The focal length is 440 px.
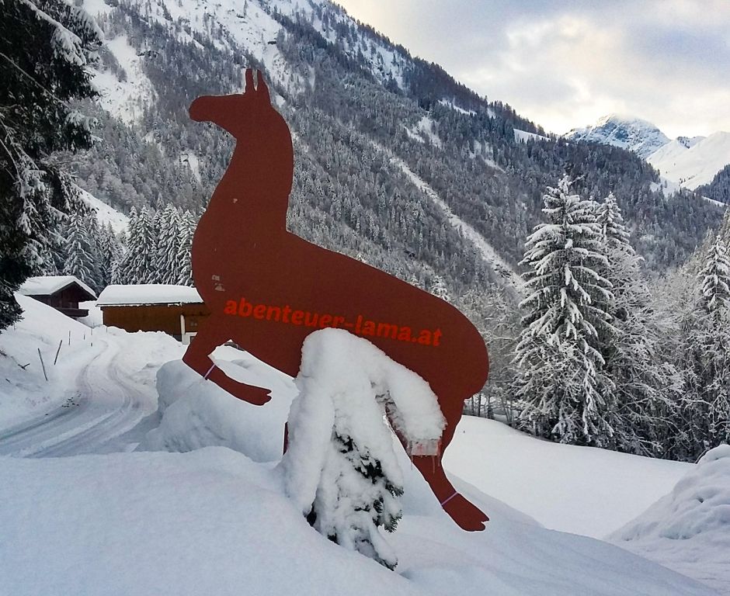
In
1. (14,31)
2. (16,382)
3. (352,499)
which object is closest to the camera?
(352,499)

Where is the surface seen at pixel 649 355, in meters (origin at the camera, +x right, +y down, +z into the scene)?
(11.64, 2.33, 18.11)

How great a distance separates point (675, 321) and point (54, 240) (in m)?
23.7

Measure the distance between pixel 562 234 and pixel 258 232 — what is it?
1613 centimetres

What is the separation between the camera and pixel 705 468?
7301 mm

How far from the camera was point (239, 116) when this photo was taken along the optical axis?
11.9 ft

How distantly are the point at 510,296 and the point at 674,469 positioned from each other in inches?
1329

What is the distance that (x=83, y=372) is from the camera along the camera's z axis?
47.4 feet

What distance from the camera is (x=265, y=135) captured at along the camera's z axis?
12.0ft

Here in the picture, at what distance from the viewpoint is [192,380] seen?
24.1ft

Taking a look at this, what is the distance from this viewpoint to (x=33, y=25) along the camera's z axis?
7320 mm

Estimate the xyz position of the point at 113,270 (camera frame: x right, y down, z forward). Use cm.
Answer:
(-2769, -304, 4881)

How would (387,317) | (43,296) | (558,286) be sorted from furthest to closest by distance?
(43,296)
(558,286)
(387,317)

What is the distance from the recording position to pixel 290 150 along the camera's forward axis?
12.4ft

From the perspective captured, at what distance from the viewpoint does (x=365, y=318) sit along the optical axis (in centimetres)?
354

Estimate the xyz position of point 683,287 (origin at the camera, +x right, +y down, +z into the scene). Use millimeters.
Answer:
(17163, -564, 23844)

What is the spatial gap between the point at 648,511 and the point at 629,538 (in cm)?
83

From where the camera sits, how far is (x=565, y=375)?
55.8 feet

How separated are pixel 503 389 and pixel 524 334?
26.4 ft

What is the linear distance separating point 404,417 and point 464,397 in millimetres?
576

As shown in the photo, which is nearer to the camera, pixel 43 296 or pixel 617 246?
pixel 617 246

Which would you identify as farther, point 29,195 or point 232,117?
point 29,195

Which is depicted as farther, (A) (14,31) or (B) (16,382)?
(B) (16,382)
